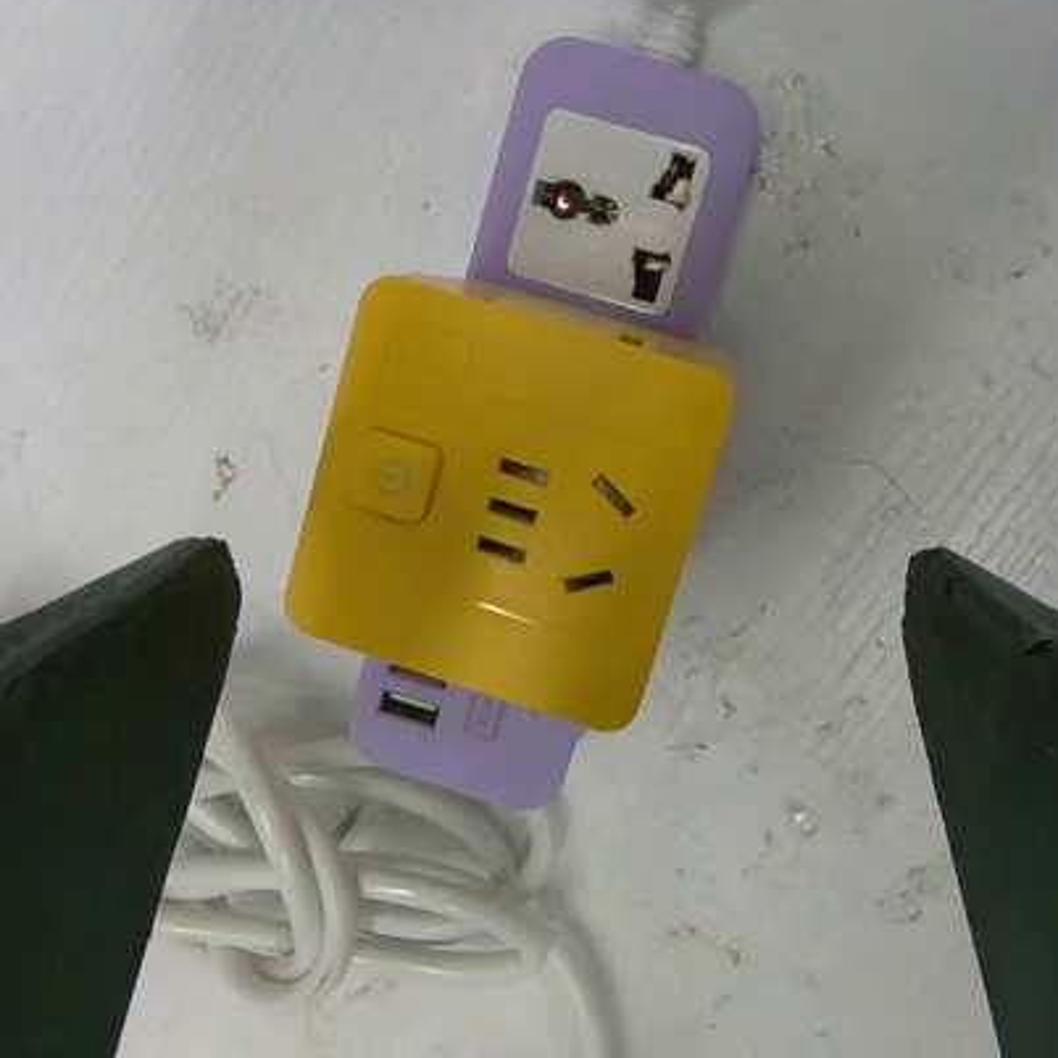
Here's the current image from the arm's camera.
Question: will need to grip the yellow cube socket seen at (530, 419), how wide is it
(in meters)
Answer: approx. 0.058 m

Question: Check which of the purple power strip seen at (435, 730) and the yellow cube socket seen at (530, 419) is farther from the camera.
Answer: the purple power strip

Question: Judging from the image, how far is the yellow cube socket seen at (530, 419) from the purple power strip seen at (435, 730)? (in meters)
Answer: approx. 0.102 m

